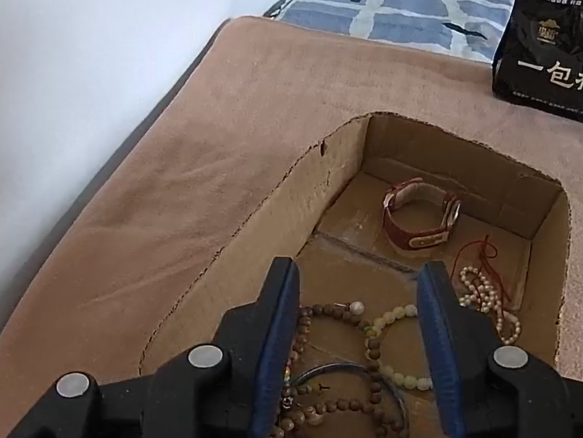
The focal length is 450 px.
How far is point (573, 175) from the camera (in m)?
0.416
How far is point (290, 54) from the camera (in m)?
0.529
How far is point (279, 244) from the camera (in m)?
0.276
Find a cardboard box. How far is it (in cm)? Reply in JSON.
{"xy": [323, 216], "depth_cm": 32.7}
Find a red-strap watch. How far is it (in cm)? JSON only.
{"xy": [416, 190], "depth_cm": 34.1}
